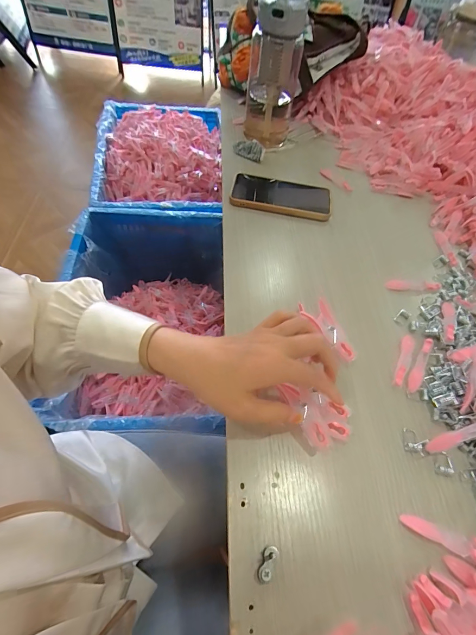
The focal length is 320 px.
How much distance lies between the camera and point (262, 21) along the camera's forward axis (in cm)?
48.4

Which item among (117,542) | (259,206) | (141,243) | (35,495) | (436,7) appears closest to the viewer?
(35,495)

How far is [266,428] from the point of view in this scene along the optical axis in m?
0.301

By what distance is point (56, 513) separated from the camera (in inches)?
8.93

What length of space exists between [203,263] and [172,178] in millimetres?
296

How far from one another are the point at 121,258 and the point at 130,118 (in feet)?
1.994

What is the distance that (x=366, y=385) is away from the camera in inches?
13.23

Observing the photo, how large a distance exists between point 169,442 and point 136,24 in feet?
8.892

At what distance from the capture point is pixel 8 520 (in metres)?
0.192

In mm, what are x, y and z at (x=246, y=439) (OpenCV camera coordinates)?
(9, 119, 295)

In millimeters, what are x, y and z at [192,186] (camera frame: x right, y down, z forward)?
(-149, -439, 1114)

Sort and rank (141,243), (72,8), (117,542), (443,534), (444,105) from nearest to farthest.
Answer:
(443,534), (117,542), (444,105), (141,243), (72,8)

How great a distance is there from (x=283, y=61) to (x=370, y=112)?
0.263m

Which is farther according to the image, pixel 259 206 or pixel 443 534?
pixel 259 206

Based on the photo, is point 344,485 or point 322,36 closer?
point 344,485

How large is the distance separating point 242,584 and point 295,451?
11.2cm

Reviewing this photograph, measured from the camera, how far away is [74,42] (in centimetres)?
218.0

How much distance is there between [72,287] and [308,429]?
0.898 feet

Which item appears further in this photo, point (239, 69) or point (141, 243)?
point (141, 243)

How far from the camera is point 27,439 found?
9.26 inches

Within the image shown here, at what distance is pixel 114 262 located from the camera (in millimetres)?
1052

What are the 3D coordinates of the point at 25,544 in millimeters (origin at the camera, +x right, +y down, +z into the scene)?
(-134, 145, 197)

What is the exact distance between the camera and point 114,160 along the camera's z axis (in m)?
1.145
